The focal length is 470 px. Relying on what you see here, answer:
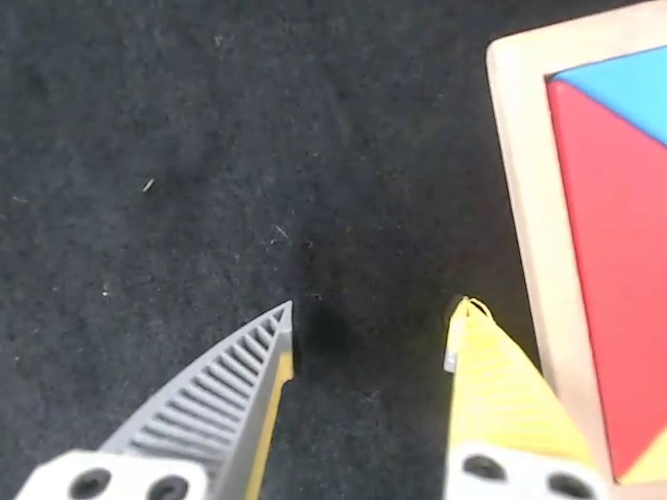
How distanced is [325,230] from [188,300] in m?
0.042

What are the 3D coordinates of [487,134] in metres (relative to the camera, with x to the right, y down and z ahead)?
(0.040, -0.027, 0.115)

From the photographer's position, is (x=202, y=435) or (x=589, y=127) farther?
(x=589, y=127)

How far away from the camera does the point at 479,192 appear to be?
117 mm

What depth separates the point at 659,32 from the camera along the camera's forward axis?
10.5cm

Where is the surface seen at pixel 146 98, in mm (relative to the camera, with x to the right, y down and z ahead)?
(-46, -38, 124)

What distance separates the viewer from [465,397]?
0.302 ft

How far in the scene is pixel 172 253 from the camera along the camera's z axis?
12.6 centimetres

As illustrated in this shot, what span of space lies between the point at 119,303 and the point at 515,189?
106 mm

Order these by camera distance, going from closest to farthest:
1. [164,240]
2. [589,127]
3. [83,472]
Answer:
[83,472], [589,127], [164,240]

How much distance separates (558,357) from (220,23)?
0.381 feet

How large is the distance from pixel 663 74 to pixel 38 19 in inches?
6.04

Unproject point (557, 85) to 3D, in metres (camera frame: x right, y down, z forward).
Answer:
(0.052, -0.035, 0.106)

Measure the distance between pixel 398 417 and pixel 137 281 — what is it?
0.257ft

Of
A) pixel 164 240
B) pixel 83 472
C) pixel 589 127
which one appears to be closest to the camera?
pixel 83 472

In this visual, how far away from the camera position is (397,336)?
122 millimetres

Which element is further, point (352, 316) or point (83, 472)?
point (352, 316)

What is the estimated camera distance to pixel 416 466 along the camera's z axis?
0.411ft

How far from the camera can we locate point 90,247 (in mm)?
128

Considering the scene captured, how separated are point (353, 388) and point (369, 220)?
44 millimetres

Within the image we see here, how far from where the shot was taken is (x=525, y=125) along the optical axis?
0.108m

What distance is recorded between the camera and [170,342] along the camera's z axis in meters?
0.128
